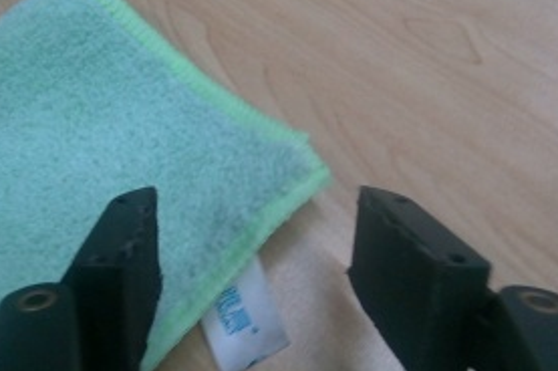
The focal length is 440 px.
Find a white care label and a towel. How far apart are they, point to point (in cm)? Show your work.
White care label: pixel (242, 321), depth ≈ 12.3 cm
Towel: pixel (69, 115), depth ≈ 14.8 cm
Gap across the image ≈ 8.5 cm
Depth gap = 14.8 − 12.3 = 2.5 cm
Straight-line distance = √(gap across the image² + depth gap²) = √(8.5² + 2.5²) = 8.9 cm
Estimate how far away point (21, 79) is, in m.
0.15
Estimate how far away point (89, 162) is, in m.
0.14
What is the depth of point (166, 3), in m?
0.18
